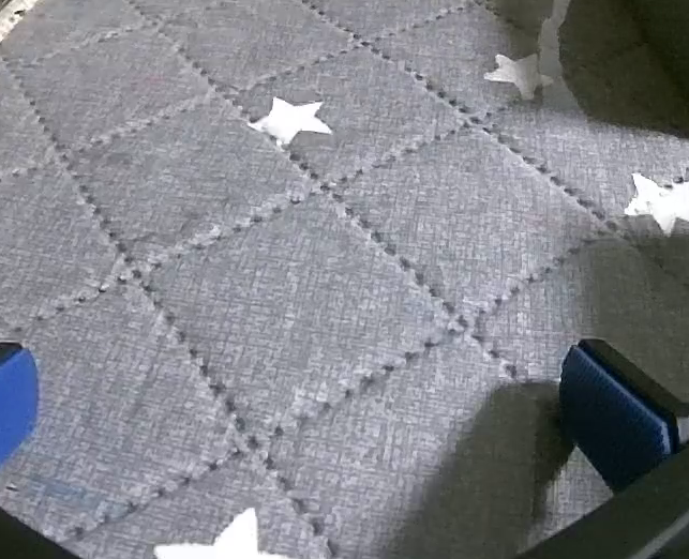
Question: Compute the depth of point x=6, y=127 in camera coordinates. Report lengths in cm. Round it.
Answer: 22

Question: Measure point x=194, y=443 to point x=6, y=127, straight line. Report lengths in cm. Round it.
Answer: 13

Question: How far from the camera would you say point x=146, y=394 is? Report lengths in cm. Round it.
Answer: 16

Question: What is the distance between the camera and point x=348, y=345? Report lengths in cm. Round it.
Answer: 17

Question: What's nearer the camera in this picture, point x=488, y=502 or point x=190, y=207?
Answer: point x=488, y=502

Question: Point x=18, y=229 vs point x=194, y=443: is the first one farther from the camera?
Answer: Yep.

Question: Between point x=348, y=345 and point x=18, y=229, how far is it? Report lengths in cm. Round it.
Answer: 9

